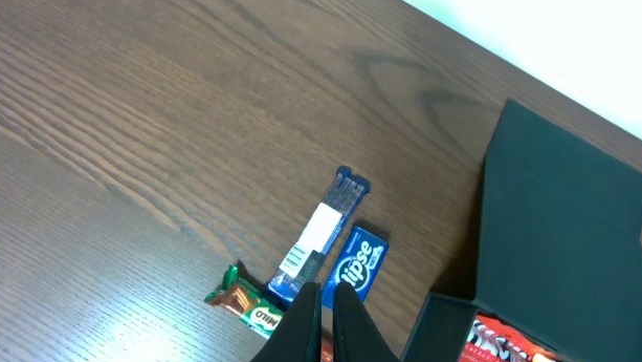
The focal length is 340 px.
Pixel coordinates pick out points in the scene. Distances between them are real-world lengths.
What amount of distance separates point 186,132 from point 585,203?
440 millimetres

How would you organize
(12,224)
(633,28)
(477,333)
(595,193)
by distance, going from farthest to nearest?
(595,193)
(633,28)
(12,224)
(477,333)

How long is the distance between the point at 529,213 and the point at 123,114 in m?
0.416

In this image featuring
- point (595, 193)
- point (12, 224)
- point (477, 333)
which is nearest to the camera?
point (477, 333)

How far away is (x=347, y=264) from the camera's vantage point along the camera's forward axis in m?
0.312

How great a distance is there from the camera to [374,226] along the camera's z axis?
0.345 metres

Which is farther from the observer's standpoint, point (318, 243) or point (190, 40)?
point (190, 40)

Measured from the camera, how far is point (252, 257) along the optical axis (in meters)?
0.324

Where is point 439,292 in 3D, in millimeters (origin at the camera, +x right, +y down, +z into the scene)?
(119, 111, 340)

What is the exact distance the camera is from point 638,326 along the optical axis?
0.982 feet

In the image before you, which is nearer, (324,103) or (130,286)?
(130,286)

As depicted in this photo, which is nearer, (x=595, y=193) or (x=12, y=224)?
(x=12, y=224)

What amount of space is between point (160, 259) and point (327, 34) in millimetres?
291

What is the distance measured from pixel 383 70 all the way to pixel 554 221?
0.240 m

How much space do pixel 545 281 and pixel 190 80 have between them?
0.386m

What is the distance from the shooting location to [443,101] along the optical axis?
383mm

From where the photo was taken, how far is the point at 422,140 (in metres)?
0.370

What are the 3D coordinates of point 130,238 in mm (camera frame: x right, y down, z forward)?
(-175, 53, 314)

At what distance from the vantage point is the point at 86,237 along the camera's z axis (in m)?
0.310

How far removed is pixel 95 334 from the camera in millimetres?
296

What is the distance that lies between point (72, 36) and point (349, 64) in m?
0.286

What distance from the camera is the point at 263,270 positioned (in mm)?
323

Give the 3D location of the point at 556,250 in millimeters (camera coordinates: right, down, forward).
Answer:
(226, 66, 320)
